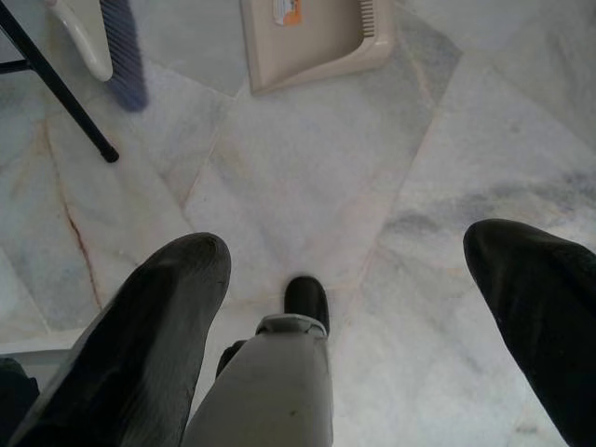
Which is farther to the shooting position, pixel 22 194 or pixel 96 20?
pixel 22 194

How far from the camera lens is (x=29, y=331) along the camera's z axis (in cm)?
66.8

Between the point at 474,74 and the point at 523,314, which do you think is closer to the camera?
the point at 523,314

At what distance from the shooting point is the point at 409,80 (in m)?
0.637

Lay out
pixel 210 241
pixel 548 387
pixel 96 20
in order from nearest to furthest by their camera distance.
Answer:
pixel 548 387 < pixel 210 241 < pixel 96 20

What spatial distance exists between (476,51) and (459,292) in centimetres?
40.4

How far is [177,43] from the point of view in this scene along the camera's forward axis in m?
0.666

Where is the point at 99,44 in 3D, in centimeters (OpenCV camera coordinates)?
(-29.7, -26.1, 56.3)

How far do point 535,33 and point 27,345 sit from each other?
3.363 ft

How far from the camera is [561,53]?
2.049ft

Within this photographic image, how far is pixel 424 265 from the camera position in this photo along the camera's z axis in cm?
62.1

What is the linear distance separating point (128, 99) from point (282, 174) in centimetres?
30.1

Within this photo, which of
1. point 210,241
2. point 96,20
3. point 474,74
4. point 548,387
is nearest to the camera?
point 548,387

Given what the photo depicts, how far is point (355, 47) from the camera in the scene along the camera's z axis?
2.016 feet

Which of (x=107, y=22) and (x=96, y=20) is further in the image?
(x=107, y=22)

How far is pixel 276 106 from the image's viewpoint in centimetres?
65.0

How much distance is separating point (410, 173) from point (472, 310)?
0.245 meters

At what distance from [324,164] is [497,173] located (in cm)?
28.6

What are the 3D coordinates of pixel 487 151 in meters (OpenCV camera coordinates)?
(0.314, -0.112, 0.625)

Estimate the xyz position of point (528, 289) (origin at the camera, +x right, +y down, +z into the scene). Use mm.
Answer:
(46, 14, 75)

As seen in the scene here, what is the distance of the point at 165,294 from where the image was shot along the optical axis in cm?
6.7

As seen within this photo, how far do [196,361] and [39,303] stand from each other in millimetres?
736

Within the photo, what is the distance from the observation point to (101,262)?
0.662 m
